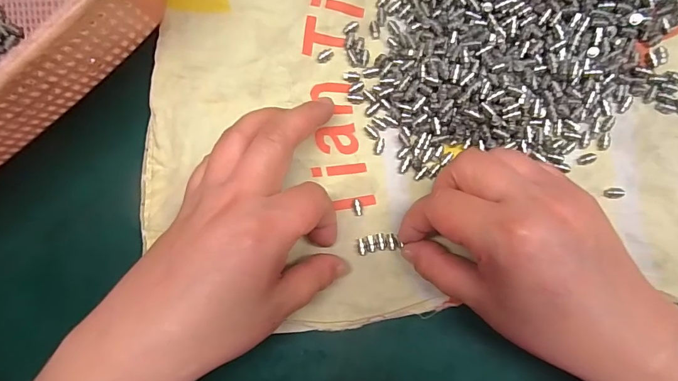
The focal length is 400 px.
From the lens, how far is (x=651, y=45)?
238 millimetres

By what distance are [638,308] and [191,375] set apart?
0.192 metres

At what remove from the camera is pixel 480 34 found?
23.6cm

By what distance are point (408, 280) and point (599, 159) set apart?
0.135 m

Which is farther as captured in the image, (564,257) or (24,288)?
(24,288)

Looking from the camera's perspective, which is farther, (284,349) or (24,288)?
(24,288)

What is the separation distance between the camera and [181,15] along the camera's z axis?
0.252m

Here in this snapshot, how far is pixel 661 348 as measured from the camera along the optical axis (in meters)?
0.160

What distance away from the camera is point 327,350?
236 mm

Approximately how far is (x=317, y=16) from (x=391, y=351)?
0.207 metres

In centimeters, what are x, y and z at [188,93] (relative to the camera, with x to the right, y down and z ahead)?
(-9.1, -5.9, 25.2)

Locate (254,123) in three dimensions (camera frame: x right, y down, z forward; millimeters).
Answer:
(-44, -34, 212)

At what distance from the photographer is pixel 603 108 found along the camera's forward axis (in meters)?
0.235

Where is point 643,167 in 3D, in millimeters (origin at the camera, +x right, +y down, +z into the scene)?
(179, -14, 229)

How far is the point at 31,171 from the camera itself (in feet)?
0.898

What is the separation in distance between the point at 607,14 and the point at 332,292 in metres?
0.232

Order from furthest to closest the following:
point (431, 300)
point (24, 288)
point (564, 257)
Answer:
point (24, 288)
point (431, 300)
point (564, 257)

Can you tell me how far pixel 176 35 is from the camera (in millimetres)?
251

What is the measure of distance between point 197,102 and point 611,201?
257mm

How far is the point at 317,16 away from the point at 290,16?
17 millimetres

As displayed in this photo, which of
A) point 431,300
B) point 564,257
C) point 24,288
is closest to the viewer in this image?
point 564,257

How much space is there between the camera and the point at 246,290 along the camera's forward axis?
17.6 centimetres

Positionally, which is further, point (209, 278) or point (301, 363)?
point (301, 363)
